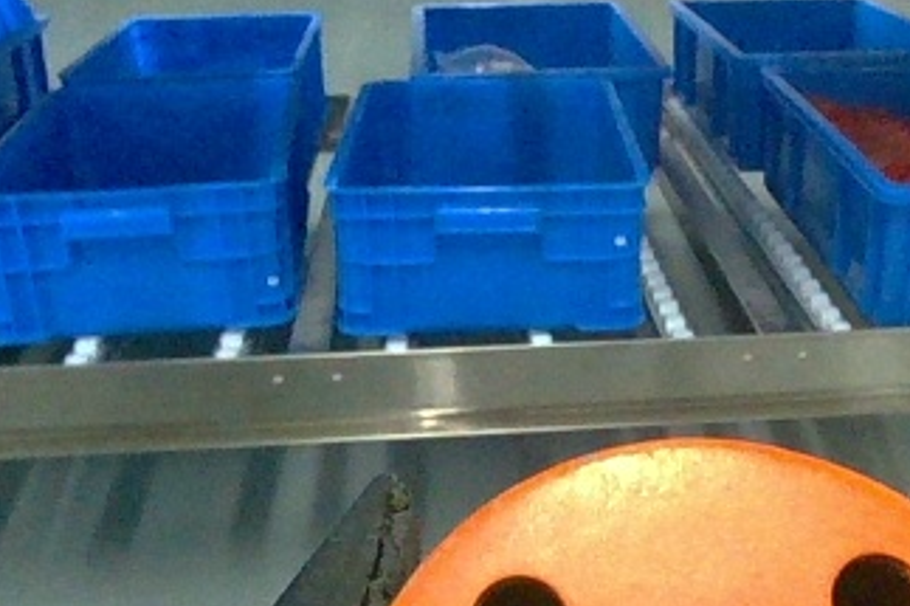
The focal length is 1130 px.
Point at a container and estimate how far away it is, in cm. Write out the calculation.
Pixel: (528, 232)
Edges: (333, 205), (643, 205)
Apparent span = 643 - 333 = 310 px
Real span: about 30.2 cm
Depth = focal length * real span / apparent span = 1130 * 30.2 / 310 = 110.1 cm
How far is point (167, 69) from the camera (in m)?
1.846
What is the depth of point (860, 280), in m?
1.218
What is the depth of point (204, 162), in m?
1.495
